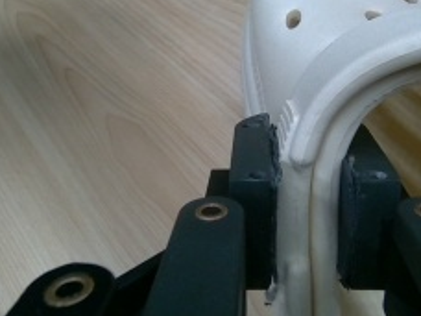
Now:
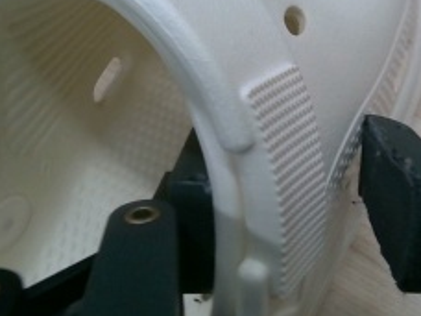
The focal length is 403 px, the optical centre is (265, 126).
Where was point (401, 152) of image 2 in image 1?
on the gripper
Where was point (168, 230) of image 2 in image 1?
on the gripper
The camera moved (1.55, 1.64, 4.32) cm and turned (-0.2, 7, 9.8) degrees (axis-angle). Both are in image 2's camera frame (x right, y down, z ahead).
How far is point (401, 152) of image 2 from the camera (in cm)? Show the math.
Same point in image 1: it moves with the camera, so can't triangulate
Estimated depth ~ 7.9 cm
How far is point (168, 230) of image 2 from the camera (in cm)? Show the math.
Same point in image 1: it moves with the camera, so can't triangulate
Estimated depth ~ 6.5 cm
